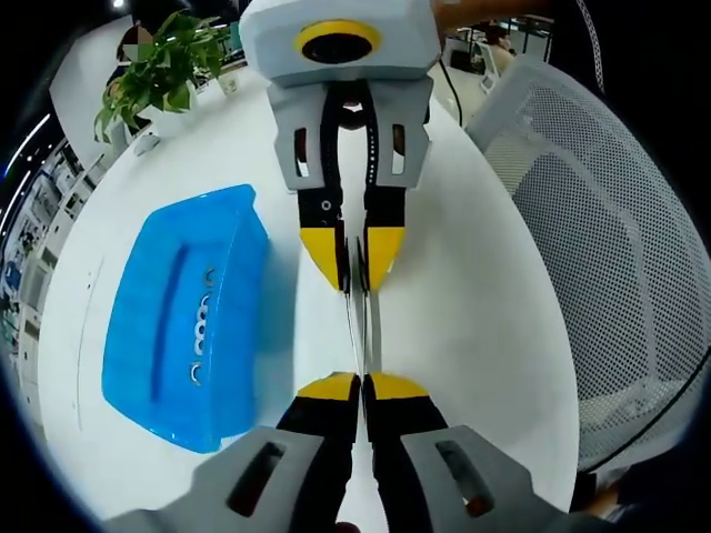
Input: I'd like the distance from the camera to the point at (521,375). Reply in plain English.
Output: The distance between the lens and the point at (521,375) is 4.6 inches.
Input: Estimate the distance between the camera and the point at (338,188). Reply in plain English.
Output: The range from the camera to the point at (338,188) is 4.8 inches.
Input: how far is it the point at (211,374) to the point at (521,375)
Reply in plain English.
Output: In the real scene, the point at (211,374) and the point at (521,375) are separated by 7.1 inches, point to point.
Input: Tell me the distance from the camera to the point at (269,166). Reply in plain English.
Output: The point at (269,166) appears at a camera distance of 9.4 inches.
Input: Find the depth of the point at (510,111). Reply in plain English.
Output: From the lens, the point at (510,111) is about 8.2 inches away.
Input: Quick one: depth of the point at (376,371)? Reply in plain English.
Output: The distance from the camera to the point at (376,371) is 5.1 inches.
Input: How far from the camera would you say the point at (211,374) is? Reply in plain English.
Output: The point at (211,374) has a depth from the camera of 3.3 inches.
